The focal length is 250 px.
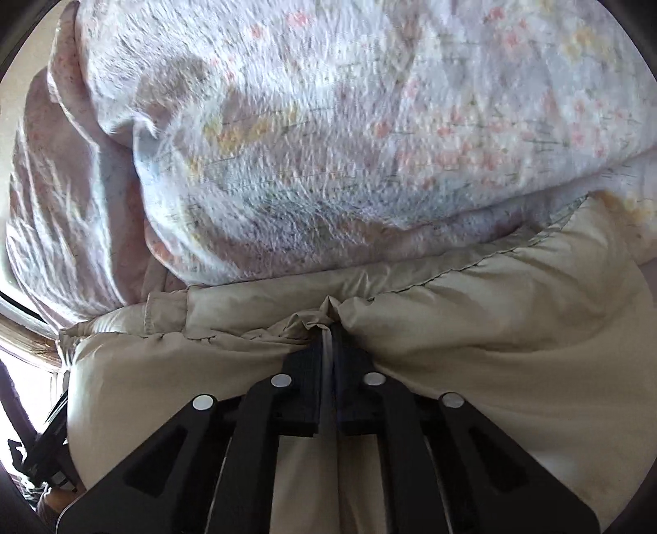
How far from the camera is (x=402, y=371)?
0.101 metres

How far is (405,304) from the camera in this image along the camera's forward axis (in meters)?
0.109

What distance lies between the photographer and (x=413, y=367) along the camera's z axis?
0.101m

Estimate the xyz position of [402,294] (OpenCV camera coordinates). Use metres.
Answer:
(0.035, 0.013, 0.114)

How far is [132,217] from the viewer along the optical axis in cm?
13.3

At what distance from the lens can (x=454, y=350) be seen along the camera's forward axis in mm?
97

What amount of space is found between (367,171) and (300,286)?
6.5 cm

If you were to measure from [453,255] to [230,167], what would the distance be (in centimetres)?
11.0

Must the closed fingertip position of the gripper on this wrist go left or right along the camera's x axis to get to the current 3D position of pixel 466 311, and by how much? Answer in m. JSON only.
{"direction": "right", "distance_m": 0.062}

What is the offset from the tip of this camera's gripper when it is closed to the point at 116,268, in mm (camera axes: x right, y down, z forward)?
(-155, -35, 5)

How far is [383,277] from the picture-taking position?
0.390 ft

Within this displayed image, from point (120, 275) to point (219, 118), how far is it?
0.142 meters

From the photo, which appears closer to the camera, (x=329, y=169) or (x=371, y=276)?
(x=329, y=169)

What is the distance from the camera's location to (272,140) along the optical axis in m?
0.080

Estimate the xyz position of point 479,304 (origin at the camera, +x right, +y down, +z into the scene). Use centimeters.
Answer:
(7.0, 1.8, 10.1)

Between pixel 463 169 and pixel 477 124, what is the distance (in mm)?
18

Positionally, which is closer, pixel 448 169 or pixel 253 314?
pixel 448 169

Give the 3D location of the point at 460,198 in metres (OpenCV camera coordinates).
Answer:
(0.052, -0.027, 0.087)

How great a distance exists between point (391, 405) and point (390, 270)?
0.070 metres

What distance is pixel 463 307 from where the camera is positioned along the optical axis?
10.3 cm

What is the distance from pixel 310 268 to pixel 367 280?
0.094 ft

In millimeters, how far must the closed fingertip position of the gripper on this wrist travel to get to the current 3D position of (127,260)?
153

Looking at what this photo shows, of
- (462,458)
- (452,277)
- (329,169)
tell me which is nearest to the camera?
(462,458)

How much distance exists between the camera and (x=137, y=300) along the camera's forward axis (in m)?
0.154

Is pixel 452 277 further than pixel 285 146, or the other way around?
pixel 452 277

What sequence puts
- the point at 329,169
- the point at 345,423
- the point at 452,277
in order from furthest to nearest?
the point at 452,277 → the point at 329,169 → the point at 345,423
